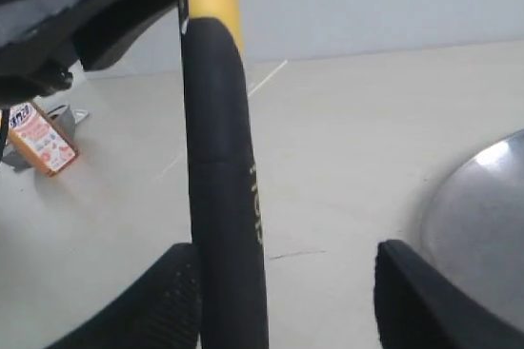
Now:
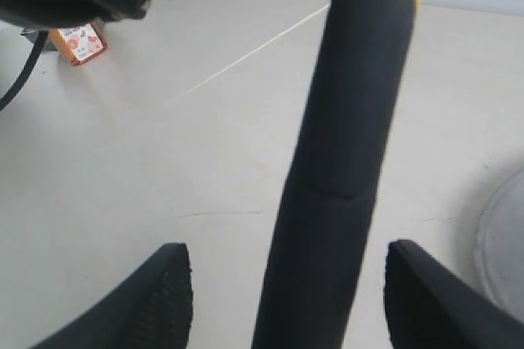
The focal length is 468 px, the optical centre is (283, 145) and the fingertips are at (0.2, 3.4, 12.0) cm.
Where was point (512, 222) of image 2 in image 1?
[450, 220]
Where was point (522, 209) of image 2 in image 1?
[457, 207]
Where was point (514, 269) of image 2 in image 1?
[458, 261]
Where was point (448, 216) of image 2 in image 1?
[398, 228]
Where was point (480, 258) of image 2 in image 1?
[428, 257]
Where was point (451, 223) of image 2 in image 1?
[401, 234]
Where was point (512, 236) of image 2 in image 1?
[452, 232]
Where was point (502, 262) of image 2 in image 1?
[448, 258]
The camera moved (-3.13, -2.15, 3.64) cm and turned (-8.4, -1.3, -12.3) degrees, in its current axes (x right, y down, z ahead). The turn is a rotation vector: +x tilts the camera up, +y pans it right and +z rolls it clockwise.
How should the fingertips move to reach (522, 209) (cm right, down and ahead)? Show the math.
Same point in image 1: (457, 207)
Lens distortion: small
Corrected for the turn = (457, 207) rotated by (8.4, 1.3, 12.3) degrees = (457, 175)
Parallax in x = 457 - 522 = -65 px
Pixels from centre = 457 - 283 = 174 px
Depth = (focal length · move right - pixels from centre · move ahead) / parallax = (468 · (-3.13) - 174 · 3.64) / (-65) = (-1464.84 - 633.36) / (-65) = -2098.2 / (-65) = 32.3 cm
Right of the camera ≈ 16.4 cm
Down from the camera ≈ 4.3 cm
From the fingertips = (right, down, depth) - fingertips = (16.4, 4.3, 32.3) - (0.2, 3.4, 12.0) = (16.2, 0.9, 20.3) cm
Between the fingers? no
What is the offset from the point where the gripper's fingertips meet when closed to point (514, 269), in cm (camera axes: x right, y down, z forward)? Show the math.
Same point in image 1: (458, 261)
Lens distortion: small
Corrected for the turn = (458, 261) rotated by (8.4, 1.3, 12.3) degrees = (444, 226)
Parallax in x = 444 - 514 = -70 px
Pixels from centre = 444 - 283 = 161 px
Depth = (focal length · move right - pixels from centre · move ahead) / parallax = (468 · (-3.13) - 161 · 3.64) / (-70) = (-1464.84 - 586.04) / (-70) = -2050.88 / (-70) = 29.3 cm
Right of the camera ≈ 14.3 cm
Down from the camera ≈ 7.7 cm
From the fingertips = (right, down, depth) - fingertips = (14.3, 7.7, 29.3) - (0.2, 3.4, 12.0) = (14.1, 4.3, 17.3) cm
Between the fingers? no
